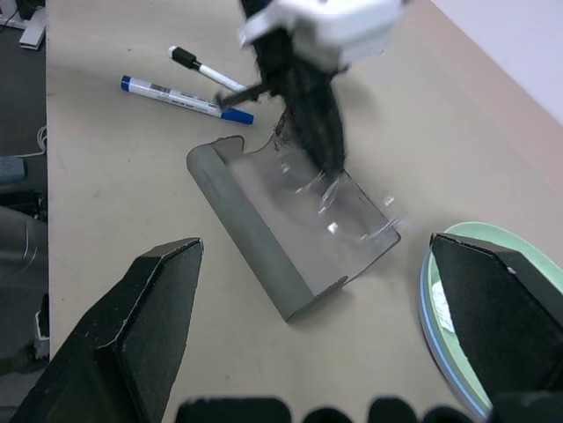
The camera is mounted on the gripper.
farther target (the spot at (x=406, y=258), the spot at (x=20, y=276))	spot at (x=20, y=276)
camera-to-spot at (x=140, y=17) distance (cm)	39.0
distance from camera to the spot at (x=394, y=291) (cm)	28.0
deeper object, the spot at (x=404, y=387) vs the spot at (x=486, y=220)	spot at (x=486, y=220)
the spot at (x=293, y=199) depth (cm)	30.1
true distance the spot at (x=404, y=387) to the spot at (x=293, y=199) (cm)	16.4
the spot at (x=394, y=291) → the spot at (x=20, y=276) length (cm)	43.9
